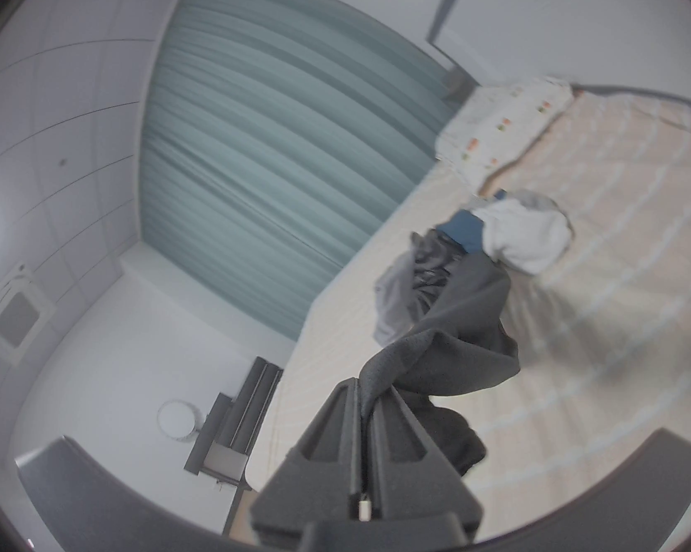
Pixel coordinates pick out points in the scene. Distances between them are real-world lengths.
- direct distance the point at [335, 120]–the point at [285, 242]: 1.15 metres.
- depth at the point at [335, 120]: 1.25 metres.
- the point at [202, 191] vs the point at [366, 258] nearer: The point at [366, 258].
